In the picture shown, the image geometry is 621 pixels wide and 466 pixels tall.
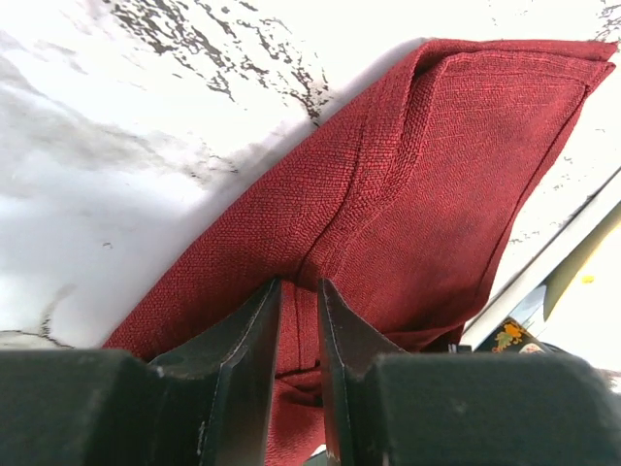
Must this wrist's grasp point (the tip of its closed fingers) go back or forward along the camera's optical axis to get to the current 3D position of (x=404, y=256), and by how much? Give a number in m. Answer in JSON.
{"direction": "forward", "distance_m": 0.046}

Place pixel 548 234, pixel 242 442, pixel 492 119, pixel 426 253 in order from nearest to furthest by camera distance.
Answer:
1. pixel 242 442
2. pixel 492 119
3. pixel 426 253
4. pixel 548 234

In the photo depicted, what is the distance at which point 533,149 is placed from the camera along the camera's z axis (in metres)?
0.203

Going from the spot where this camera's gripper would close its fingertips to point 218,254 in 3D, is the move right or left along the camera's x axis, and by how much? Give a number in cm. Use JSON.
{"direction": "left", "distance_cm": 2.3}

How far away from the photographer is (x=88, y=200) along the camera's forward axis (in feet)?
0.295

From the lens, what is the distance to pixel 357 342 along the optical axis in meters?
0.084

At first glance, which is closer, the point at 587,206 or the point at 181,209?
the point at 181,209

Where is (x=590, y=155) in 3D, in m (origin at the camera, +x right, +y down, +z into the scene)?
(0.202, -0.060, 0.274)

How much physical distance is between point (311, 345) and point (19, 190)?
13.8 centimetres

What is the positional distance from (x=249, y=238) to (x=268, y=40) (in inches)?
2.27

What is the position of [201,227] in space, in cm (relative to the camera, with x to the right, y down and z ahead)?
(-3.4, -0.3, 11.4)

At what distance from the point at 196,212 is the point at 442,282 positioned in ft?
0.602

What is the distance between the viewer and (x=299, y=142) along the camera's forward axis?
0.378ft

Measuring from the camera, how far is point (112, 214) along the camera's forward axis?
9.5 centimetres

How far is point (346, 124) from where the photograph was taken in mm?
116

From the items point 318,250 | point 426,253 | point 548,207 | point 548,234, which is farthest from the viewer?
point 548,234

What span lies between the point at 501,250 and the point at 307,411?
176mm

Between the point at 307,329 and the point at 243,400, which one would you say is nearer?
the point at 243,400

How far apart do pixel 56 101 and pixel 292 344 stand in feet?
0.445

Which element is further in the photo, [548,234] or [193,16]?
[548,234]

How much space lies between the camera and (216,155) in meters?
0.102

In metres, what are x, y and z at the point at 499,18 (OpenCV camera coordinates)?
(0.065, -0.077, 0.132)

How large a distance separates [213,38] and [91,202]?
1.89 inches

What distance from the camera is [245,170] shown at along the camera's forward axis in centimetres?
11.1

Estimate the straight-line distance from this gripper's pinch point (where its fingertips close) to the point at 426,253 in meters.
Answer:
0.091

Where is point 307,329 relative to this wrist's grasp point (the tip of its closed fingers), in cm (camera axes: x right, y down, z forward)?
(0.4, 2.4, 2.6)

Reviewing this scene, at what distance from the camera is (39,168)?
8.0 centimetres
